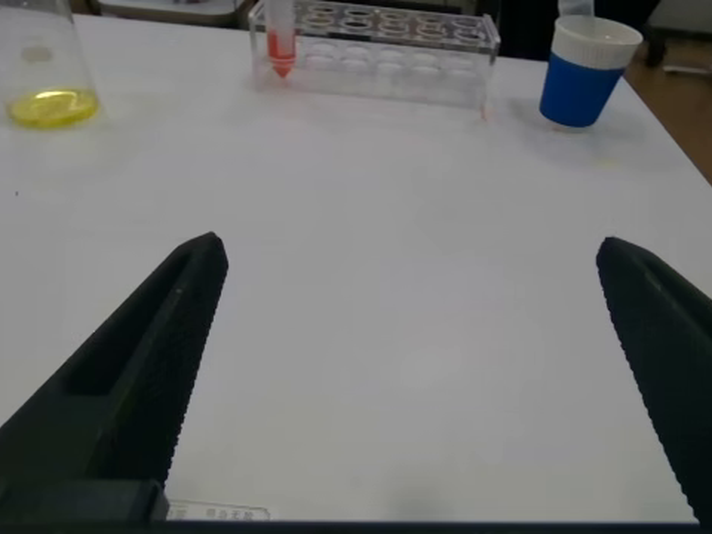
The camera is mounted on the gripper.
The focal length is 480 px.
Question: How far is the surface at (195, 419) from where the picture was taken in meters?
Answer: around 0.240 metres

Question: Please estimate how far the surface at (294, 172) lies from the surface at (123, 260). Use meters.
Answer: around 0.150 metres

Question: What's the camera depth reading for the surface at (294, 172) in meters?
Answer: around 0.402 metres

Question: How much distance separates the camera from the surface at (37, 347) in meters?
Answer: around 0.265 metres

Question: Judging by depth only, is the surface at (341, 278) nearer to the viewer than the surface at (387, 135)? Reply YES or NO.
Answer: YES

Question: depth check: the surface at (697, 57) vs the surface at (123, 260), which is farther
Answer: the surface at (697, 57)

